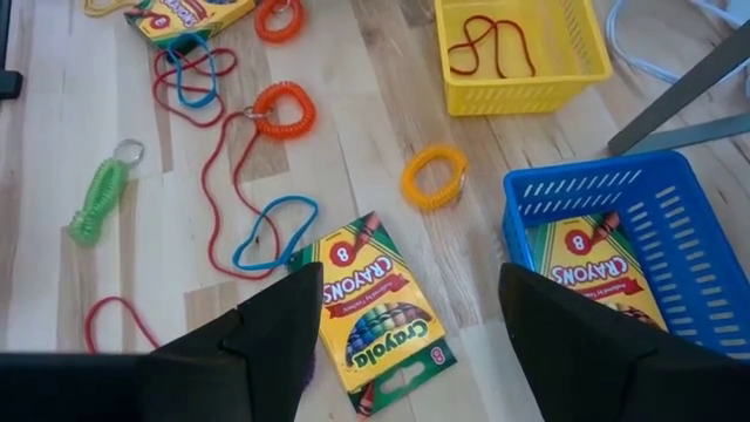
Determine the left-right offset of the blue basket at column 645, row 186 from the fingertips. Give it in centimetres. 17 centimetres right or so.
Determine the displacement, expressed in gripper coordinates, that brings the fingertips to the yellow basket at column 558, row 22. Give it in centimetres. Move the gripper 14 centimetres right, 9 centimetres up and 26 centimetres forward.
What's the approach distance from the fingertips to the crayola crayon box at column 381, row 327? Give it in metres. That'd be 0.11 metres.
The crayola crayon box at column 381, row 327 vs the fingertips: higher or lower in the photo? In the photo, the crayola crayon box at column 381, row 327 appears lower than the fingertips.
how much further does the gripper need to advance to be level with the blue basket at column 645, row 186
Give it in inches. Looks like 6 inches.
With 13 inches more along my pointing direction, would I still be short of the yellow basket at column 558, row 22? no
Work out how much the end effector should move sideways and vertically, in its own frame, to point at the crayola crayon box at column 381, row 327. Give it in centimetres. Move 1 centimetre left and 10 centimetres down.
